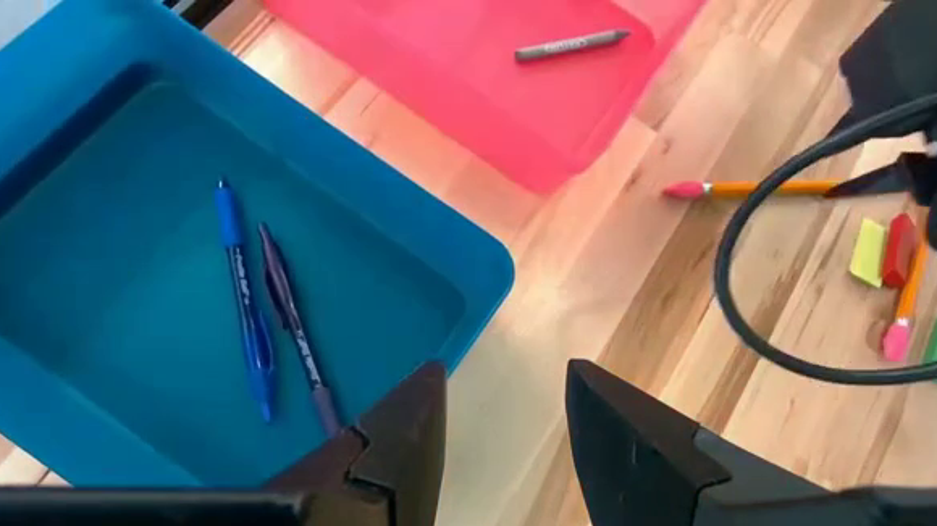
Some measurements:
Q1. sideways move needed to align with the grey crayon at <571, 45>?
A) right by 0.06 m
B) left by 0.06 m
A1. A

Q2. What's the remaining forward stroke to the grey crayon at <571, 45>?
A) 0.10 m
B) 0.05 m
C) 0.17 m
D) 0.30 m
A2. D

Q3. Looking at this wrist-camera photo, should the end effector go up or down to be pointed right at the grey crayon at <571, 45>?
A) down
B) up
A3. B

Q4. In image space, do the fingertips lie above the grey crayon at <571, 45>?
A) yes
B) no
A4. B

